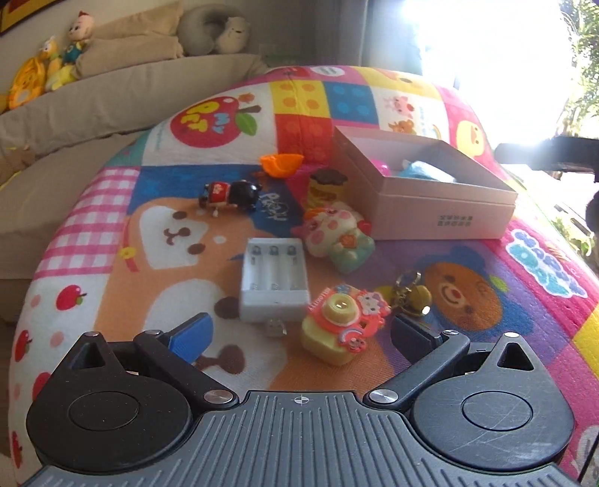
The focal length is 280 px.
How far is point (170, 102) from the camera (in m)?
0.828
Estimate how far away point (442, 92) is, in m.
0.515
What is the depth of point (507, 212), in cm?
25.9
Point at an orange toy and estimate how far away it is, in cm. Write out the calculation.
Location: (281, 166)
Opposite edges: (261, 165), (300, 165)
Apparent span = 300 - 261 = 39 px
Actual span ~ 5.0 cm
Distance from the camera = focal length * actual span / apparent span = 280 * 5.0 / 39 = 35.9 cm
